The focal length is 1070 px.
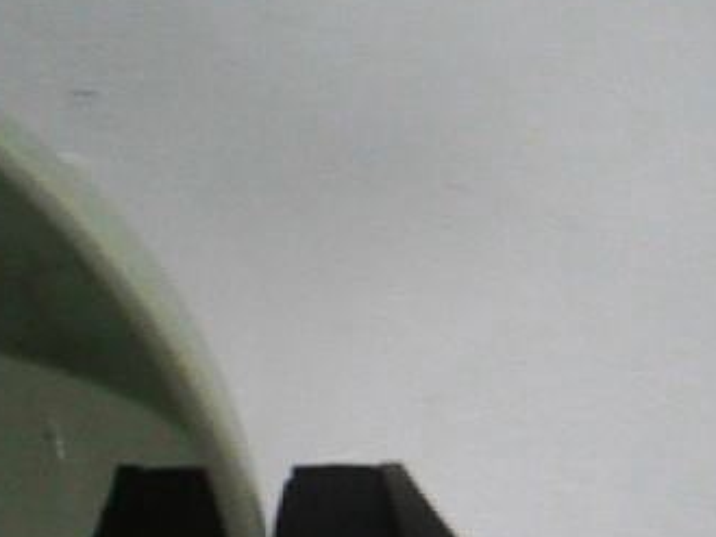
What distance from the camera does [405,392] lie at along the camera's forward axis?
0.24 meters

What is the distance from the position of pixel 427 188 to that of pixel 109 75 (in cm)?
7.3

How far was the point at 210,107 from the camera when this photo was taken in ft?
0.75

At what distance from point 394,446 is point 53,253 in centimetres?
8.5

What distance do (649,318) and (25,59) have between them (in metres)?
0.15

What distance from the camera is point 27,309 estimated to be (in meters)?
0.17

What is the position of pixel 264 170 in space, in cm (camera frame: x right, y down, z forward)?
(-2.0, -2.1, 23.1)

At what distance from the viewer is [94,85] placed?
227mm

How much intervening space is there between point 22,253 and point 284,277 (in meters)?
0.08

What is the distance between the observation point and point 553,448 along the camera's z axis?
24.1 cm

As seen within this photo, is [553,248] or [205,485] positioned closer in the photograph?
[205,485]

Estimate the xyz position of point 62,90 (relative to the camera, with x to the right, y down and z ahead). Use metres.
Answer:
(-0.064, -0.039, 0.226)

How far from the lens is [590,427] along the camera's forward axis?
0.794ft

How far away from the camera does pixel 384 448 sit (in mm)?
237

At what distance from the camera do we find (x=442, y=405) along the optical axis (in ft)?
0.78

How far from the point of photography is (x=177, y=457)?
0.19m

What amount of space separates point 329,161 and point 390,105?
1.8 cm

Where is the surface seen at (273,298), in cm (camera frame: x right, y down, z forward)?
(-1.8, 0.7, 23.3)

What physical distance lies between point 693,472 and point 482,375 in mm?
51

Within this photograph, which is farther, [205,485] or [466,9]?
[466,9]
